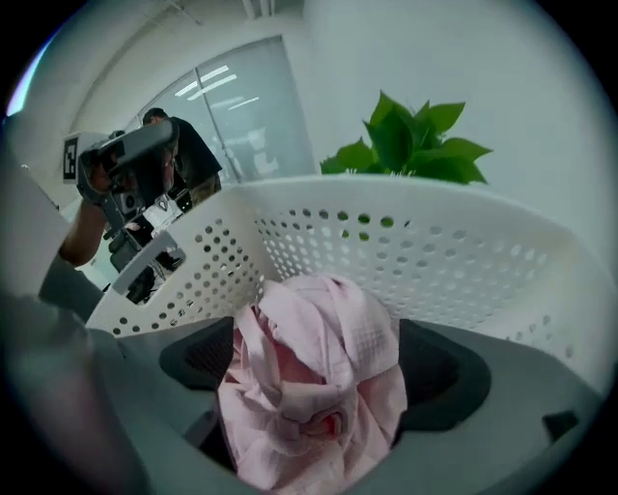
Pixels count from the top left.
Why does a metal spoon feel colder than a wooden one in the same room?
Metal conducts heat away from your hand faster than wood does.
depth of the basket wall at pixel [435, 250]
Tell me briefly.
That's 10.2 cm.
what is distance of the spot at [372, 220] to the camera
Tell me briefly.
I'd say 11.7 cm.
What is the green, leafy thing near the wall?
A plant
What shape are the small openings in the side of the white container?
Round or oval
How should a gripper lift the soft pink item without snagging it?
Pinch a thick fold firmly and lift it straight up, keeping it clear of nearby edges.
